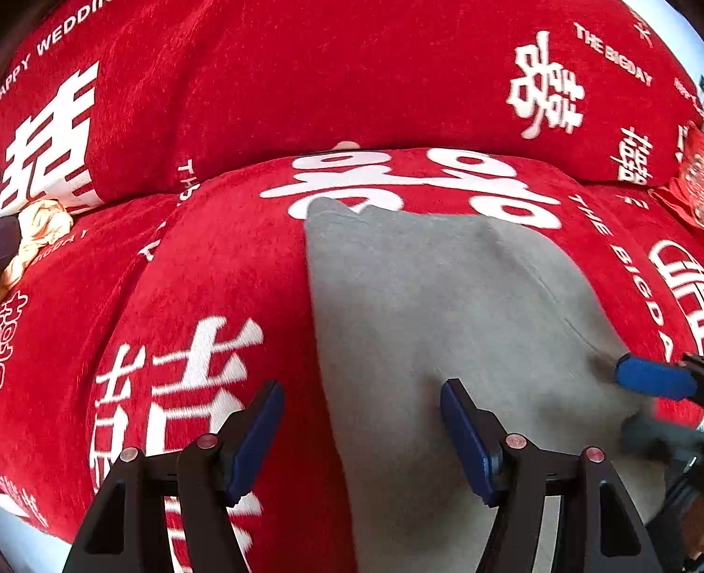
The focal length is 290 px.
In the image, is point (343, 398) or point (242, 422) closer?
point (242, 422)

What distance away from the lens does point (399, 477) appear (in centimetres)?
10.6

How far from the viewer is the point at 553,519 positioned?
8.0 centimetres

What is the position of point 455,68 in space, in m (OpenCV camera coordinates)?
(0.137, -0.307, 0.298)

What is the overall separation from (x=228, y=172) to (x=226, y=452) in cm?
41.6

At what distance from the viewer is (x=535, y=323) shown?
15.0cm

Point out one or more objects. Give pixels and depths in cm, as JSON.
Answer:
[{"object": "grey garment", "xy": [429, 317], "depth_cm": 15.8}, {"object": "red backrest", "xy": [336, 73], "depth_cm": 29.9}]

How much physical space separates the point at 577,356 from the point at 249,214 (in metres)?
0.323

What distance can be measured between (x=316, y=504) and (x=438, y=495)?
0.232 feet

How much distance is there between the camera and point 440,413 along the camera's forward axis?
0.400 ft

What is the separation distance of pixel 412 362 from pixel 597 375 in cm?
12.2

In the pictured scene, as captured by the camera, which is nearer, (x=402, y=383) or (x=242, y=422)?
(x=242, y=422)

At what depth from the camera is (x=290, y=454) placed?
143mm

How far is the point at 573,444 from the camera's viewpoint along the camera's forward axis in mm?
104

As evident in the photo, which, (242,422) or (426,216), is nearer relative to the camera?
(242,422)

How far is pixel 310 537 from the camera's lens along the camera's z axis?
0.115 metres

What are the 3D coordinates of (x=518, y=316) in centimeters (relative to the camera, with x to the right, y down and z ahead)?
(10.1, 1.7, 15.4)

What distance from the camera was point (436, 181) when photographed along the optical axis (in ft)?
1.097
